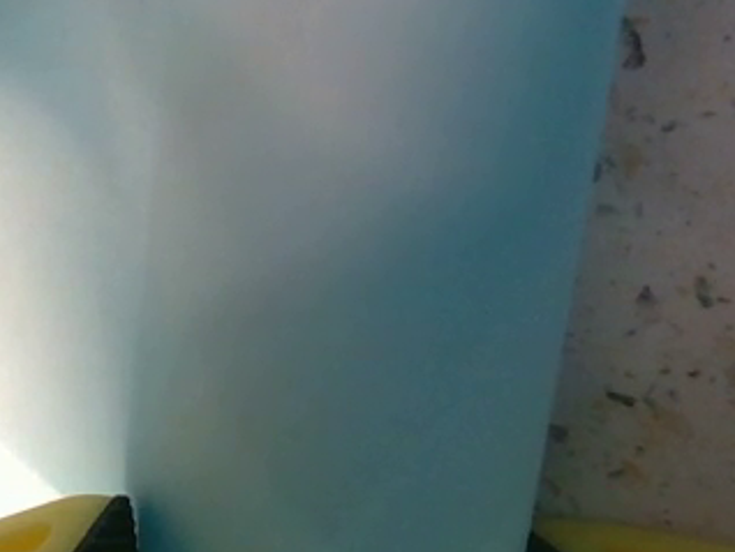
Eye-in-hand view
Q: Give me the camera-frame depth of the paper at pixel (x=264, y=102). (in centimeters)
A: 7.6 cm.
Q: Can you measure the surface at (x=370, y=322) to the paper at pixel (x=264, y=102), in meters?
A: 0.021 m.
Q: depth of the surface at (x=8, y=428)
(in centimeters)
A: 10.1 cm.
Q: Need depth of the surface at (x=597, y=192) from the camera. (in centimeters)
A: 7.8 cm.
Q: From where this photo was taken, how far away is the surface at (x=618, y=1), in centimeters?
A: 6.9 cm.
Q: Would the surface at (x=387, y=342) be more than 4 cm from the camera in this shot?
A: Yep.
